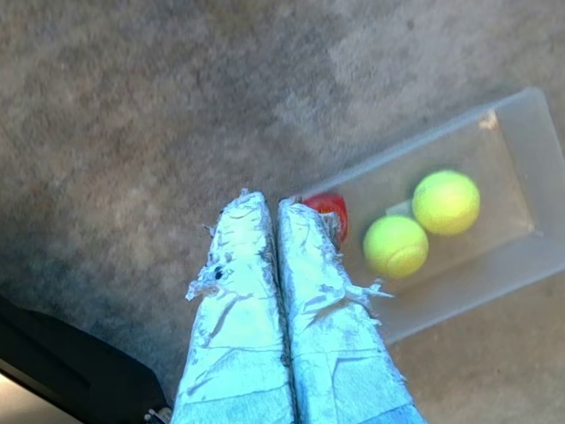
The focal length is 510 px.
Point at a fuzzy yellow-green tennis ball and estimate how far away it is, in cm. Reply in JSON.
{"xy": [448, 195], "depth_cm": 49.2}
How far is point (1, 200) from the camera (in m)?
0.565
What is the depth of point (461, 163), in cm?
54.4
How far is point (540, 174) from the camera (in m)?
0.502
